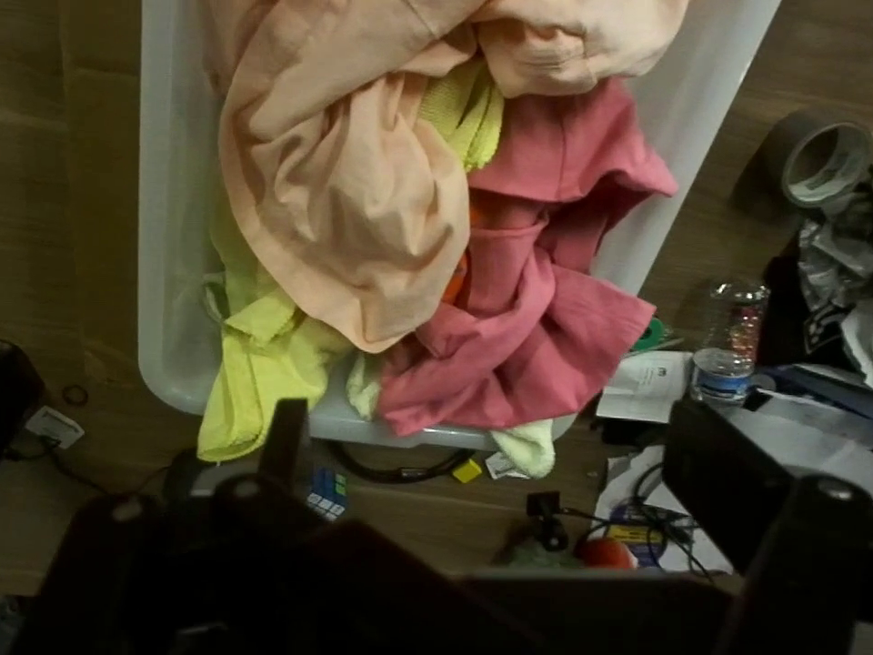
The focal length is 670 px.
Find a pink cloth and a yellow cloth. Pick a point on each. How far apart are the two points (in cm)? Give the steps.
Pink cloth: at (515, 337), depth ≈ 35.5 cm
Yellow cloth: at (261, 372), depth ≈ 39.4 cm
Gap across the image ≈ 14.3 cm
Depth gap = 39.4 - 35.5 = 3.9 cm
Total distance = sqrt(gap across the image^2 + depth gap^2) = sqrt(14.3^2 + 3.9^2) = 14.8 cm
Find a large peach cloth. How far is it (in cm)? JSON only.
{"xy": [352, 199], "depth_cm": 31.8}
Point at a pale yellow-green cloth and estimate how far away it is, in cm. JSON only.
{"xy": [527, 450], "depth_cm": 40.5}
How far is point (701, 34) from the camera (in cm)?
31.1
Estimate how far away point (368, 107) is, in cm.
31.3
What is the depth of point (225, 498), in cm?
11.2
